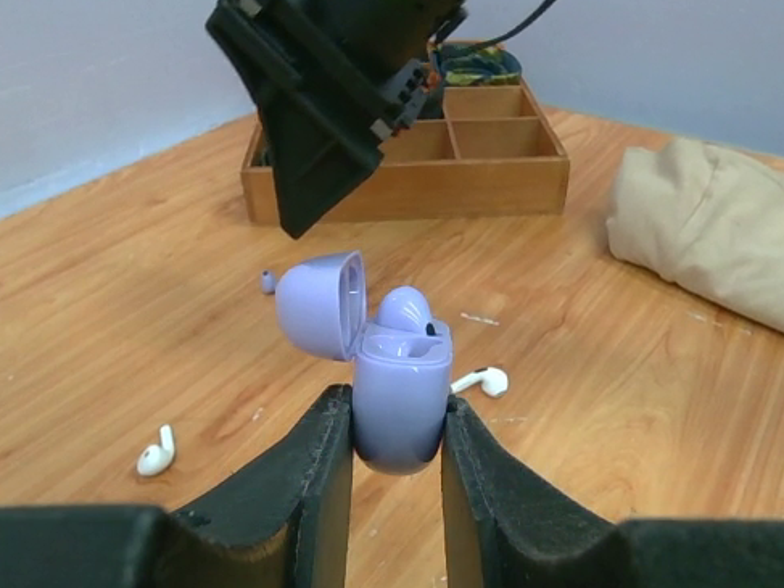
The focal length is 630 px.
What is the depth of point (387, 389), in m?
0.122
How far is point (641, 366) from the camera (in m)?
0.379
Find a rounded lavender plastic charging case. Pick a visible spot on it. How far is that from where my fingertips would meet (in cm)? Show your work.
Where the fingertips would meet: pixel (397, 404), depth ~ 14.9 cm
Rounded lavender plastic charging case: pixel (400, 351), depth ~ 12.6 cm
Forward = object depth - fingertip depth = 12.6 - 14.9 = -2.3 cm
Right of the fingertips ~ 0.1 cm
Down from the fingertips ~ -1.3 cm
Straight-line distance = sqrt(forward**2 + right**2 + down**2) = sqrt((-2.3)**2 + 0.1**2 + (-1.3)**2) = 2.6 cm
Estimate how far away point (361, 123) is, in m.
0.306
